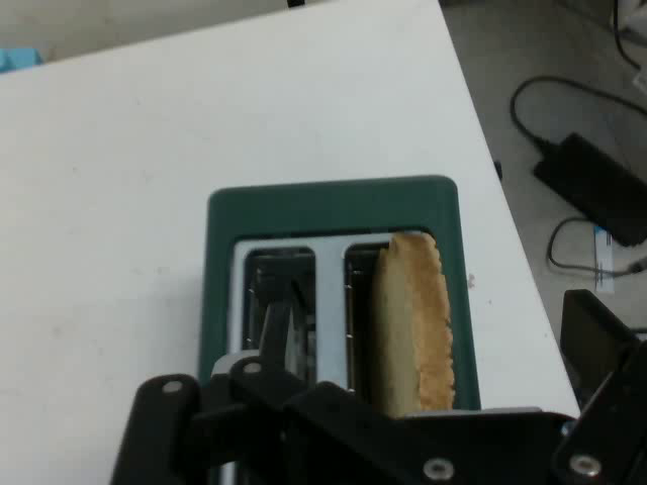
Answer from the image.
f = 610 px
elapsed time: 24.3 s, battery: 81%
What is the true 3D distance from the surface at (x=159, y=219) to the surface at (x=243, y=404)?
Around 39.0 cm, point to point.
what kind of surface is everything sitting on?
it's a plain white tabletop with a few faint marks on it.
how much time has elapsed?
24.3 s have elapsed.
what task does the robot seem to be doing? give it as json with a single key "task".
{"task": "putting bread into or taking it out of a toaster"}
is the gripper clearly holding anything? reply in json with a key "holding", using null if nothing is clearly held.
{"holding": null}
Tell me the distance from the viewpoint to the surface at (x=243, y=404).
The camera is 12.8 cm from the surface at (x=243, y=404).
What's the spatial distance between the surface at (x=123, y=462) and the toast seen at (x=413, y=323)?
roughly 13.9 cm
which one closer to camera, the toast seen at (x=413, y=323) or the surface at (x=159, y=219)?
The toast seen at (x=413, y=323), by the look of it.
